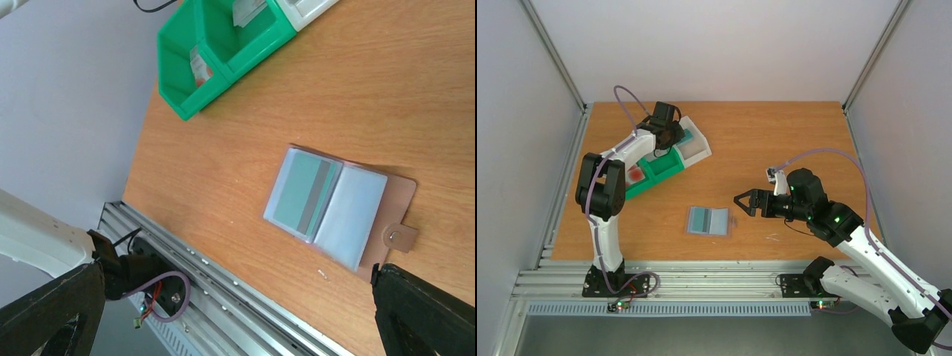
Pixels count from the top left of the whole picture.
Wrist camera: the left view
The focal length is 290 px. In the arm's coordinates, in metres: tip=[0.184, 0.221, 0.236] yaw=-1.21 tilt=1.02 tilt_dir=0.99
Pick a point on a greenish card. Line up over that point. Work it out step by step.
Greenish card: pixel (301, 195)
Where the gripper would land: (421, 273)
Error right in the image ~ -0.106 m
Error up in the image ~ 0.085 m
Image right, in the arm's axes = (cos(yaw), sin(yaw)) = (cos(-1.21), sin(-1.21)) = (0.353, -0.936)
Image up, in the arm's axes = (-sin(yaw), cos(yaw)) = (0.936, 0.353)
Move = error right * image right + error up * image up = -0.106 * (0.353, -0.936) + 0.085 * (0.936, 0.353) = (0.042, 0.129) m
New position = tip + move = (0.184, 0.221) + (0.042, 0.129) = (0.226, 0.350) m
Length of the move = sqrt(0.042**2 + 0.129**2) = 0.136 m
Lined up already (within 0.02 m)? 0.136 >= 0.02, so no
